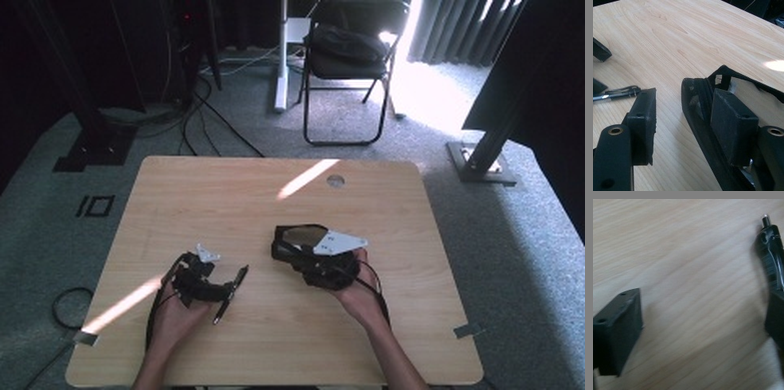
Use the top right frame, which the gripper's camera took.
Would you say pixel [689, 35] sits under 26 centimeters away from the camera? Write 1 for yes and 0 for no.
0

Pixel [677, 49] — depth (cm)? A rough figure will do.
33 centimeters

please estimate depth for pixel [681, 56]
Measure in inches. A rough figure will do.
12 inches

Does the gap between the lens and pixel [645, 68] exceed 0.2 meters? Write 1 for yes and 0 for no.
1

